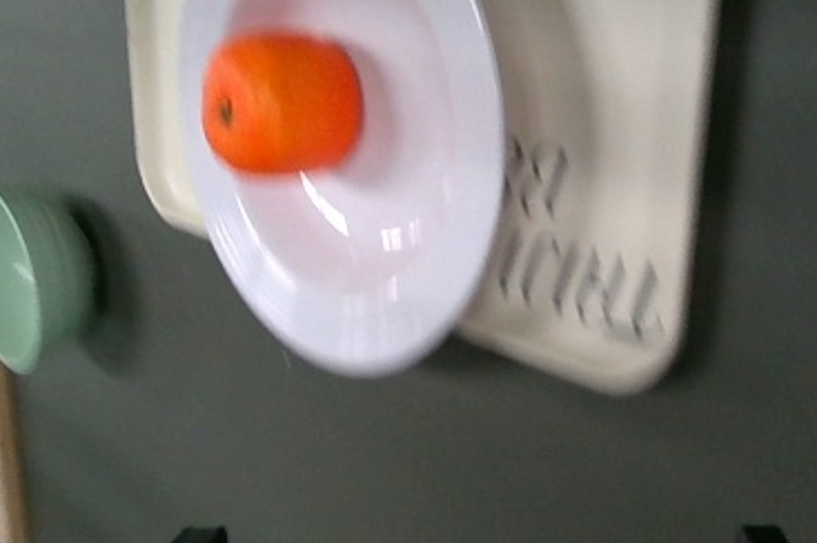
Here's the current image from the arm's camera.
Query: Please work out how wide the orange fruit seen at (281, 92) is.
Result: 0.068 meters
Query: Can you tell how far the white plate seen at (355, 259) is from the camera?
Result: 0.412 meters
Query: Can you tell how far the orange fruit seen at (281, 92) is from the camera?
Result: 0.363 meters
